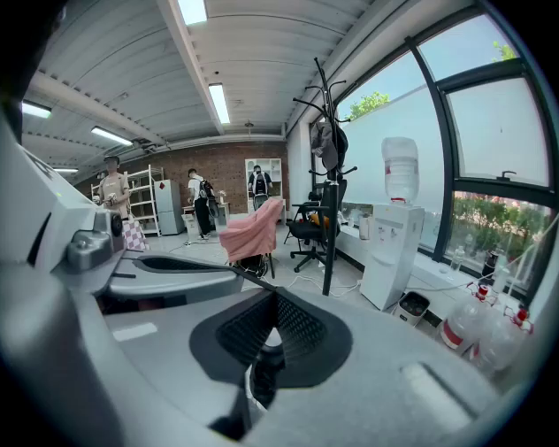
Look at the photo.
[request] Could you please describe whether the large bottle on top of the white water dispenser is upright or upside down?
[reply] Upside down
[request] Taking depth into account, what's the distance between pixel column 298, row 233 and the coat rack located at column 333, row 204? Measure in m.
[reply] 0.72
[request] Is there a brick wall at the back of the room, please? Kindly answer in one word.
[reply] Yes
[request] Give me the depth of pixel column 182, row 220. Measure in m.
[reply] 3.21
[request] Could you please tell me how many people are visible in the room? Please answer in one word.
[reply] Three
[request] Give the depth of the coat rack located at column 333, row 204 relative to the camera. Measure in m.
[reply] 0.71
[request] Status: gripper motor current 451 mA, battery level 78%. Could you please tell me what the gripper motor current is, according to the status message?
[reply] The gripper motor current is 451 mA.
